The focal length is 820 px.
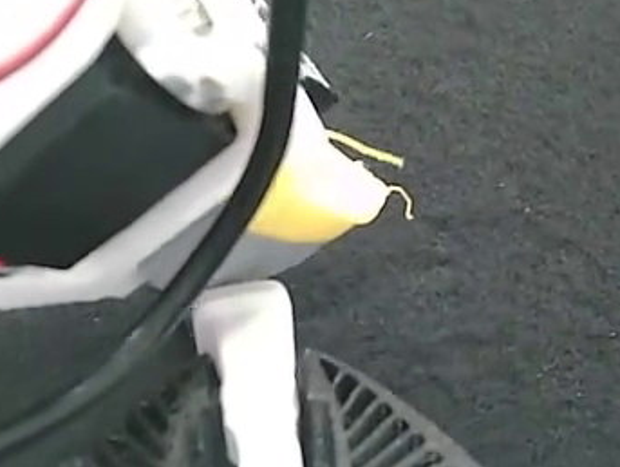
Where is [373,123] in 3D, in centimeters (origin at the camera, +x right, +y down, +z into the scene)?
(1.8, -3.2, 23.8)

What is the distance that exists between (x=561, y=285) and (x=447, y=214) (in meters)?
0.04

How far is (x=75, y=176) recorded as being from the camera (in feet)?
0.29

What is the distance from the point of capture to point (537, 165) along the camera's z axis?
0.24m

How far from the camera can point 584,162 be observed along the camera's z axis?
0.25 m

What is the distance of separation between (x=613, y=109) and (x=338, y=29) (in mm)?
92

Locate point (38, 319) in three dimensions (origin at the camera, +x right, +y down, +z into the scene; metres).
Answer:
(-0.062, 0.020, 0.187)

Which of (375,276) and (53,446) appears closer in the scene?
(53,446)

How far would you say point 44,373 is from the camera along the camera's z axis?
0.18m

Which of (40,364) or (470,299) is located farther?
(470,299)

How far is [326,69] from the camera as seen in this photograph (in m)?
0.24

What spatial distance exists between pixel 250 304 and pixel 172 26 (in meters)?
0.05

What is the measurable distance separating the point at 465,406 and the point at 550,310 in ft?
0.13

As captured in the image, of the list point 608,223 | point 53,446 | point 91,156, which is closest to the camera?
point 91,156

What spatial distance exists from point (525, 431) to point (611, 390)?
0.03 metres

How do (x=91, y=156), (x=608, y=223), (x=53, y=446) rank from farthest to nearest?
(x=608, y=223) > (x=53, y=446) > (x=91, y=156)

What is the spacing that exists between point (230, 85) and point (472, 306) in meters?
0.14

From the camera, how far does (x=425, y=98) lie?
9.75 inches

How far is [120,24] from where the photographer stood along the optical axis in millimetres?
85

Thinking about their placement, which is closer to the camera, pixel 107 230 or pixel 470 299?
pixel 107 230

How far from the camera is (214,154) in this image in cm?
9.9

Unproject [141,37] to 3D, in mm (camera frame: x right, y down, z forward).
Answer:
(-17, -20, 85)

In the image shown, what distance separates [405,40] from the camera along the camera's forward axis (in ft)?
0.84
